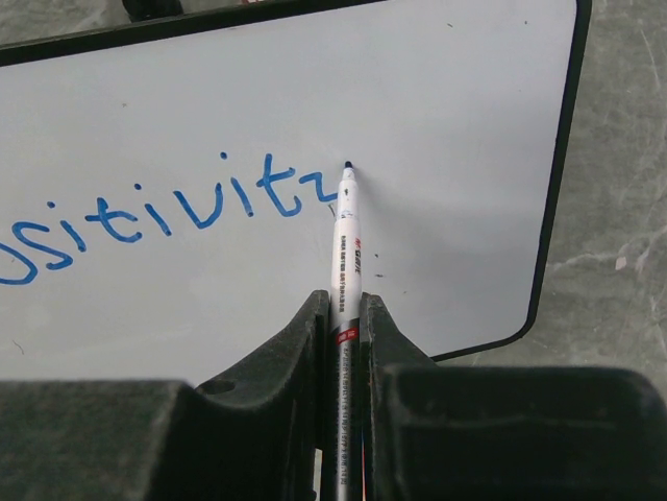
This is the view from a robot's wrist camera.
<question>Of point x=641, y=200 and point x=281, y=134, which is a longer way from the camera? Answer in a sentence.</question>
<answer>My answer is point x=641, y=200.</answer>
<question>How far does point x=339, y=248 lie from the point of view of this shot? No need to be exact. Tell me briefly.</question>
<answer>Roughly 15 cm.</answer>
<question>Tell me the distance from the viewpoint to point x=34, y=357. No need to be exact. Tell me briefly.</question>
<answer>Roughly 23 cm from the viewpoint.</answer>
<question>At what distance from the camera does point x=311, y=36 appear? No need to be exact. Tell me briefly.</question>
<answer>Looks like 15 cm.</answer>
<question>Kindly provide the distance between point x=311, y=36 and point x=641, y=200. No need to be exact. Tell me briefly.</question>
<answer>Roughly 30 cm in a straight line.</answer>
<question>How much distance separates the camera from point x=186, y=174? No need to be exact. Tell me briefly.</question>
<answer>Close to 18 cm.</answer>
<question>Camera-to-point x=632, y=141 range? No need to be exact. Tell me briefly.</question>
<answer>Estimated at 34 cm.</answer>
<question>Estimate the true distance between point x=186, y=174 and point x=339, y=248. No need to be exact. Tell me briefly.</question>
<answer>Roughly 7 cm.</answer>
